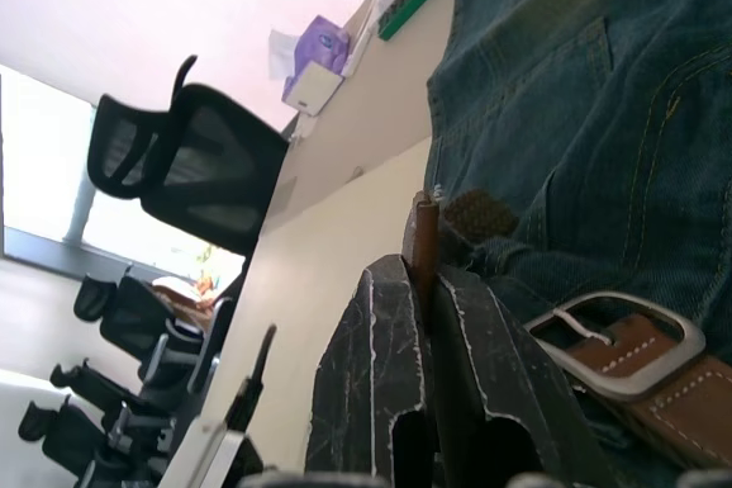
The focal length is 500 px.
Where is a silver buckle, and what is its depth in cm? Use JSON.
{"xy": [618, 388], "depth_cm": 14.0}
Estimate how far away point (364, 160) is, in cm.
52.9
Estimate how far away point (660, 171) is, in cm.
18.7
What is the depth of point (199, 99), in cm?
100.7
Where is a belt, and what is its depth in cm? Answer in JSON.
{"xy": [666, 365], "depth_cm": 13.9}
